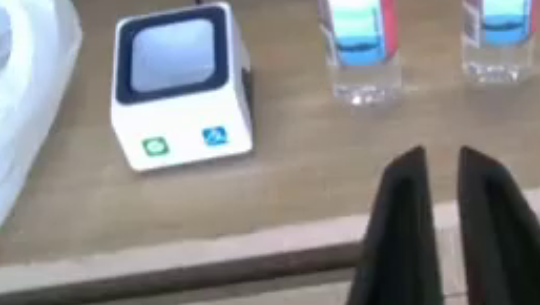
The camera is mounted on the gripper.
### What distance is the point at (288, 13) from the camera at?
686 mm

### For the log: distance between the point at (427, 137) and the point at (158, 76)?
216 mm

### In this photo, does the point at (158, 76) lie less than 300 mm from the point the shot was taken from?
Nope

